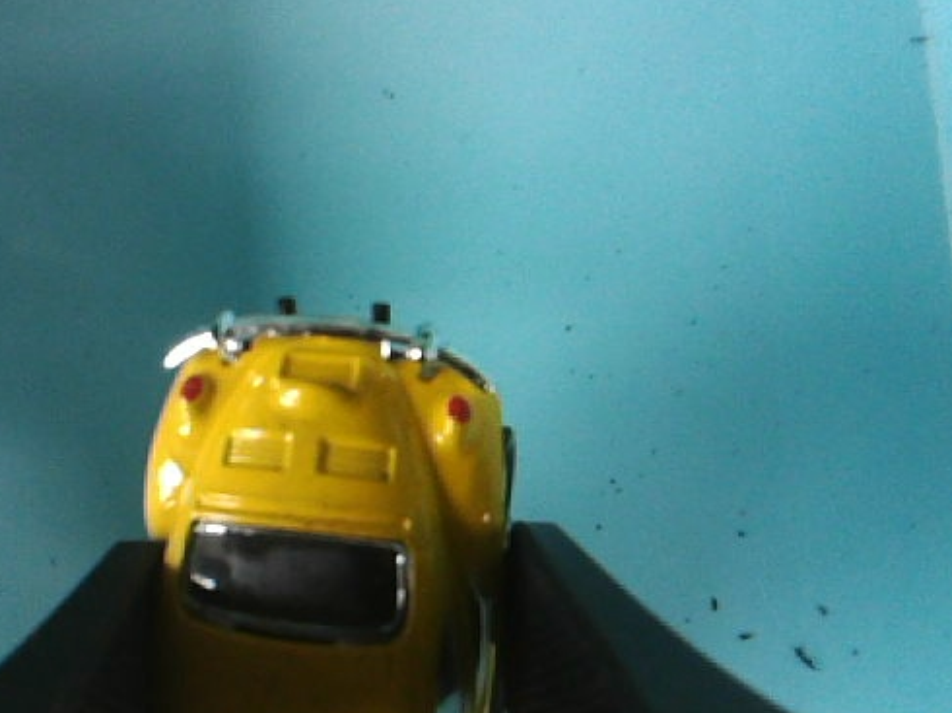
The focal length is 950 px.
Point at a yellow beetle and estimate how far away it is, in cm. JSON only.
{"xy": [327, 490], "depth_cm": 9.9}
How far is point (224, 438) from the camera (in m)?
0.103
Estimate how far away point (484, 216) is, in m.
0.191
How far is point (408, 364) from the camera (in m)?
0.108
